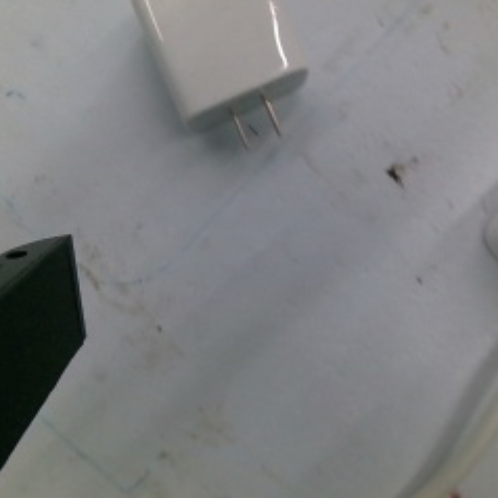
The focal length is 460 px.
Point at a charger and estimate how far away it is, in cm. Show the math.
Location: (227, 49)
Edge pixels: (165, 82), (291, 31)
Size in the image = sqrt((291 - 165)^2 + (82 - 31)^2) = 136 px
True size ≈ 4.5 cm
Distance from the camera = focal length * true size / size in the image = 460 * 4.5 / 136 = 15.2 cm
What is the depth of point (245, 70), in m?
0.149
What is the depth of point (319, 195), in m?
0.179
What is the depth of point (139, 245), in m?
0.180
